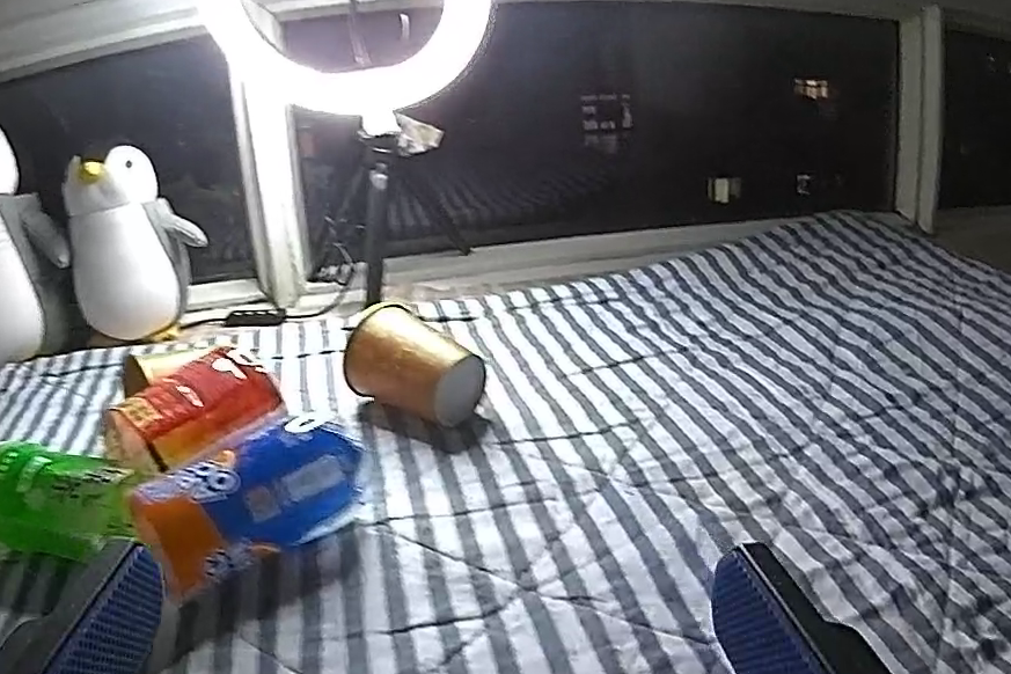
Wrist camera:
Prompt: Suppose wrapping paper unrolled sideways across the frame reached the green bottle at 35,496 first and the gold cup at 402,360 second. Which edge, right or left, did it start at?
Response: left

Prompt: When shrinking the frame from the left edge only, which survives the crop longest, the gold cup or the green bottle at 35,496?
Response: the gold cup

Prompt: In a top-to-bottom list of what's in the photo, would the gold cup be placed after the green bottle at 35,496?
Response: no

